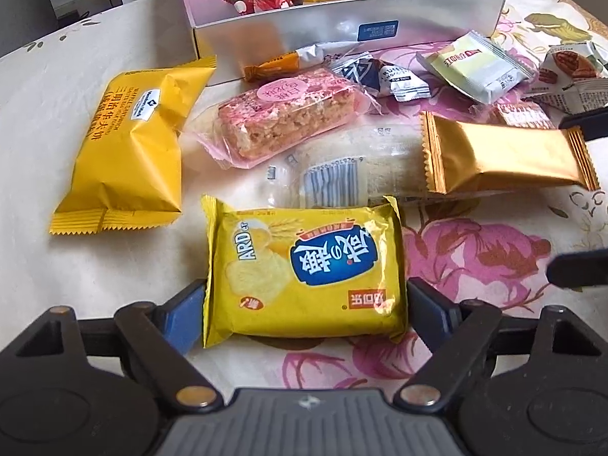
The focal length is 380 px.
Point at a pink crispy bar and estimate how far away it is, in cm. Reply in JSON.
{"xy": [288, 119], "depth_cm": 19.0}
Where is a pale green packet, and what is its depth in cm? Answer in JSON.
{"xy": [477, 70], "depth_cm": 23.1}
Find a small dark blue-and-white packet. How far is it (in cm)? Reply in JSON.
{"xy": [385, 78], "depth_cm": 21.9}
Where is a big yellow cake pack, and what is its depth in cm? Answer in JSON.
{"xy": [132, 152], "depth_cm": 15.8}
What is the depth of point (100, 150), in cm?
15.7
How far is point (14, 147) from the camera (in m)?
0.209
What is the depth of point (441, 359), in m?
0.072
